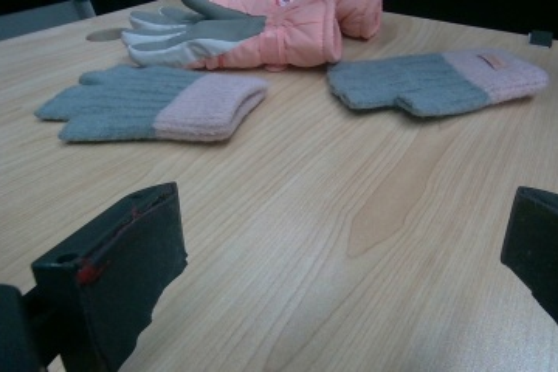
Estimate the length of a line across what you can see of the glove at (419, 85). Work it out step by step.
Physical size ≈ 16.4 cm
Opposite edges: (337, 94), (545, 73)
Apparent size = √((545 - 337)² + (94 - 73)²) = 209 px
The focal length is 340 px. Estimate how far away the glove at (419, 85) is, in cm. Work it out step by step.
Distance from the camera = focal length × physical size / apparent size = 340 × 16.4 / 209 = 26.7 cm
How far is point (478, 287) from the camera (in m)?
0.141
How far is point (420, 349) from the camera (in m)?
0.122
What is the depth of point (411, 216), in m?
0.172
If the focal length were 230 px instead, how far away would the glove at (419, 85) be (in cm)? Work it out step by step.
Distance from the camera = focal length × physical size / apparent size = 230 × 16.4 / 209 = 18.0 cm
